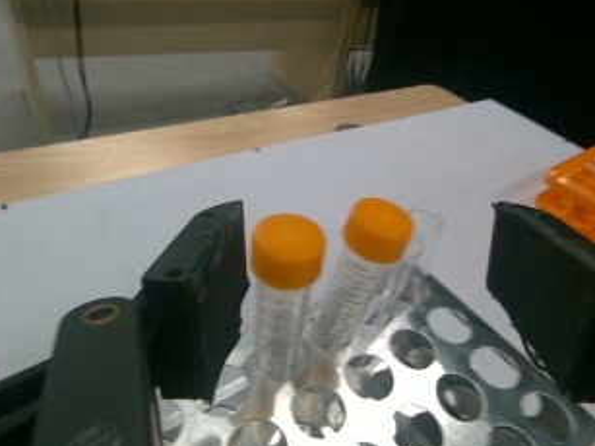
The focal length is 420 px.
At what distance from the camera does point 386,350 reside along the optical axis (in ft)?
0.52

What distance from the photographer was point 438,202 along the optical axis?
0.38 m

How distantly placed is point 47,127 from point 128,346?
1.59m

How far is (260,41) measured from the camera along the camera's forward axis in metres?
1.61

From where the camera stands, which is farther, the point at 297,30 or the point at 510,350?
the point at 297,30

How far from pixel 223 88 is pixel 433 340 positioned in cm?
202.3

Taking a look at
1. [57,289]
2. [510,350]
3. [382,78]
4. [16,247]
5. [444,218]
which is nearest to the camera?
[510,350]

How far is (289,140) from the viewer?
1.508ft

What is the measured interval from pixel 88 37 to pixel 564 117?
139.0 centimetres

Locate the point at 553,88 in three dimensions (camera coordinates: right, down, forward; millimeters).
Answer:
(680, -358, 1069)

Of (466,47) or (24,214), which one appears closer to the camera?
(24,214)

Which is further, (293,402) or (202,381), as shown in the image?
(293,402)

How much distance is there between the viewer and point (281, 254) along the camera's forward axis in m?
0.11

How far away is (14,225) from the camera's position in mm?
281

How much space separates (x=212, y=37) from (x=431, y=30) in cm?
75.5

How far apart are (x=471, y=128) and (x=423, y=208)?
209 millimetres

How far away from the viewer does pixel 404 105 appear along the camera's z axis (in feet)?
1.90

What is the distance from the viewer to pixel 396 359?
15.6 centimetres

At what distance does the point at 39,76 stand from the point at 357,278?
1.51 metres

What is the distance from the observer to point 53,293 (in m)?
0.24

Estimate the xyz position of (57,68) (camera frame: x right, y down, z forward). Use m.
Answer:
(-0.742, -0.478, 1.340)

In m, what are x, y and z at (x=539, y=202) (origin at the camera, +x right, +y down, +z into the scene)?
(0.218, -0.018, 0.363)

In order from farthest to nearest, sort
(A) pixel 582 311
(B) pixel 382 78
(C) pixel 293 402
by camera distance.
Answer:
1. (B) pixel 382 78
2. (C) pixel 293 402
3. (A) pixel 582 311
